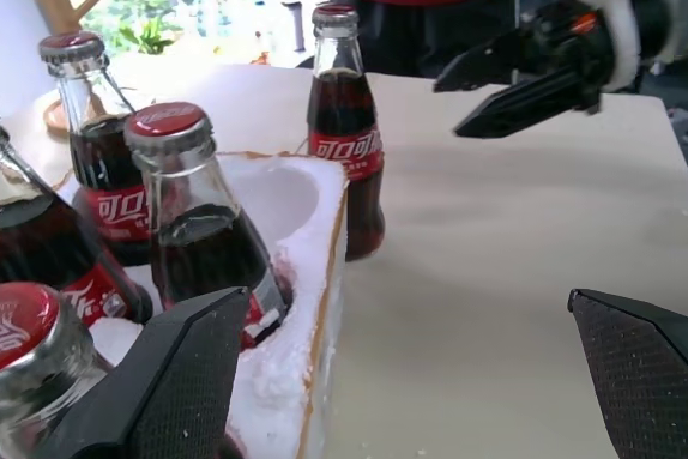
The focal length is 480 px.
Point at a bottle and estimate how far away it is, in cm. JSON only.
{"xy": [344, 134], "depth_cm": 30.6}
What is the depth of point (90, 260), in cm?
20.3
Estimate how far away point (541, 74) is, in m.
0.311
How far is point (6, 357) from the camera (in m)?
0.084
